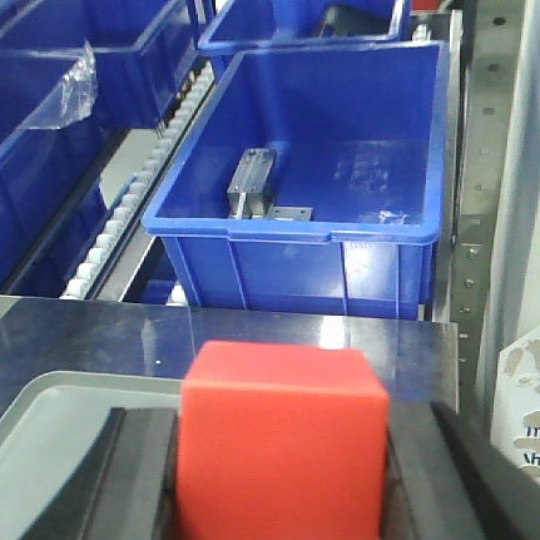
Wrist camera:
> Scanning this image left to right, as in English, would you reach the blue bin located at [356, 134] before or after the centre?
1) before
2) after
2
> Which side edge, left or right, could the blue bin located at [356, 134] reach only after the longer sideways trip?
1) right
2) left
2
